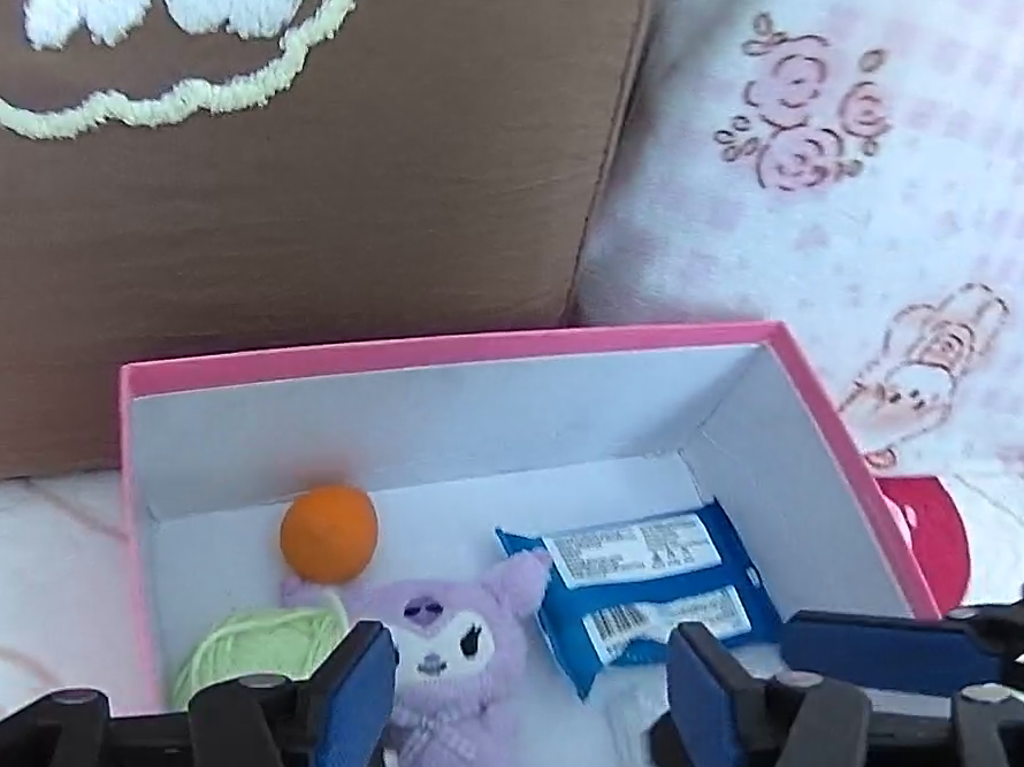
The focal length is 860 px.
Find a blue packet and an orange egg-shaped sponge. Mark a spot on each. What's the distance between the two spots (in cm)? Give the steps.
Blue packet: at (648, 595), depth ≈ 38.6 cm
Orange egg-shaped sponge: at (328, 534), depth ≈ 34.0 cm
Offset across the image ≈ 14.0 cm
Depth offset = 38.6 - 34.0 = 4.6 cm
Straight-line distance = √(offset across the image² + depth offset²) = √(14.0² + 4.6²) = 14.7 cm
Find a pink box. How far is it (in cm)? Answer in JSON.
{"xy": [470, 347], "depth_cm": 32.6}
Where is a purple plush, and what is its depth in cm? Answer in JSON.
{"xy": [452, 675], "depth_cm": 31.7}
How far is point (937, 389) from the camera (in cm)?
46.3
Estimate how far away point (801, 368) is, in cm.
37.7
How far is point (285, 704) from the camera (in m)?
0.105
